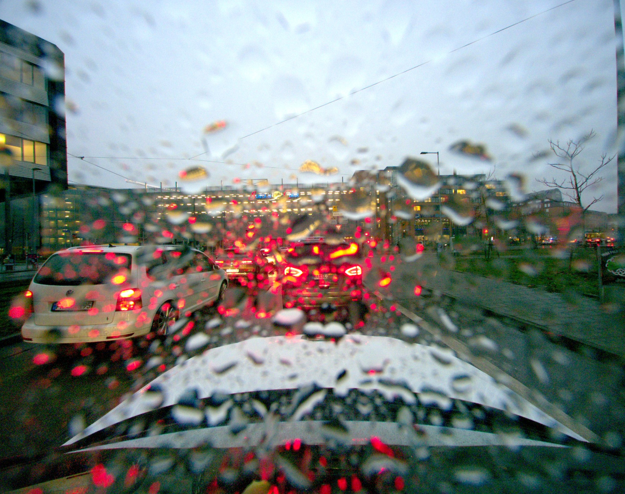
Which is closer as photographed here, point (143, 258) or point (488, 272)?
point (143, 258)

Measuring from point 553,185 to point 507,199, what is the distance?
4902mm

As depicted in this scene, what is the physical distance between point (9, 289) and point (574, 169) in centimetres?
2204

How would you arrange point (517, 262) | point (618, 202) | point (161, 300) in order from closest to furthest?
1. point (161, 300)
2. point (618, 202)
3. point (517, 262)

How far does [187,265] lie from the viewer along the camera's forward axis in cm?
506

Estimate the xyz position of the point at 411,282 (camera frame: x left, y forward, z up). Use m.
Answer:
(-3.71, 9.22, -1.43)

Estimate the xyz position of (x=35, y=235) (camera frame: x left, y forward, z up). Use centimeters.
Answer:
(2479, 2063, 90)

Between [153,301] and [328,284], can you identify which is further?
[328,284]

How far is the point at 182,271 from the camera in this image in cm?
472

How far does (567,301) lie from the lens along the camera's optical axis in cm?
529

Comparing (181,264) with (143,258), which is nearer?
(143,258)

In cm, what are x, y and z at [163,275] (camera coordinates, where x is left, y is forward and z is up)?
(261, 398, -50)

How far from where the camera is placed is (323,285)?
189 inches

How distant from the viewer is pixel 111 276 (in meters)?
3.44

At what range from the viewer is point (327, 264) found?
4.86 metres

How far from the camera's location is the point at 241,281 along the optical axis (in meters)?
9.95

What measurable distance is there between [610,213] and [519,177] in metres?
10.8

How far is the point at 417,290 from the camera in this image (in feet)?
26.4

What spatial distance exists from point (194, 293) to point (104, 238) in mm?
1886

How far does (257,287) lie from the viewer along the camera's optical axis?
9.31 meters

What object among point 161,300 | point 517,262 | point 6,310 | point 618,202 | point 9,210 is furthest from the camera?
point 9,210

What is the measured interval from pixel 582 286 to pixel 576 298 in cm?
171

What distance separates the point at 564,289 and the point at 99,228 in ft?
34.2
